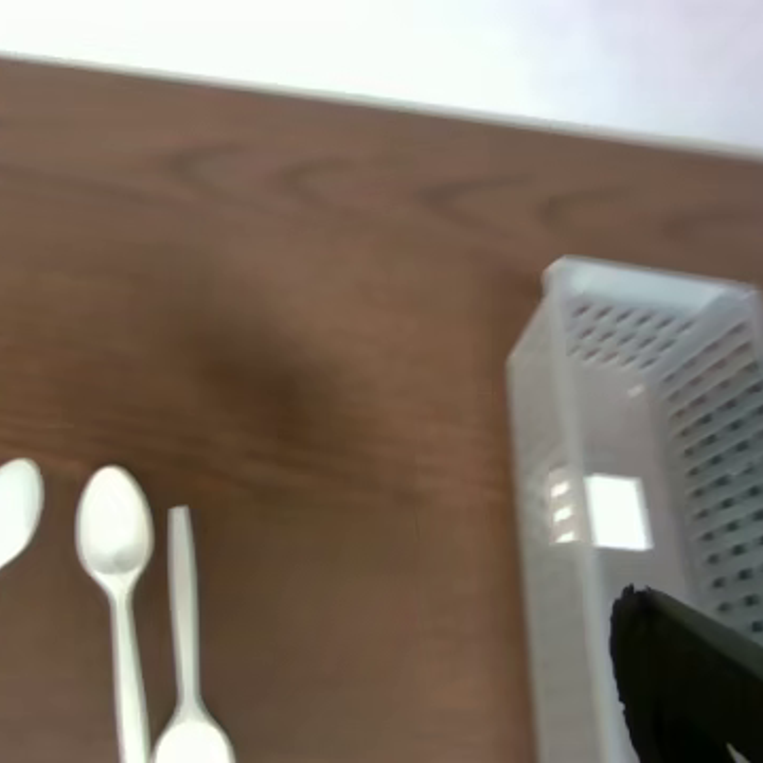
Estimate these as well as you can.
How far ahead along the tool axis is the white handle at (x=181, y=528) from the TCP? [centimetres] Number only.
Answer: 23.3
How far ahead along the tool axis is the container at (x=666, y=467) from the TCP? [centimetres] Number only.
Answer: 29.1
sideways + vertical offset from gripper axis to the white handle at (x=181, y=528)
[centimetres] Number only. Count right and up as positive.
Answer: [-5.5, -16.6]
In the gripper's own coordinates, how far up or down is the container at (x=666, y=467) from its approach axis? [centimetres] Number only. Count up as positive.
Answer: -16.4
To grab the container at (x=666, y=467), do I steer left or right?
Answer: right
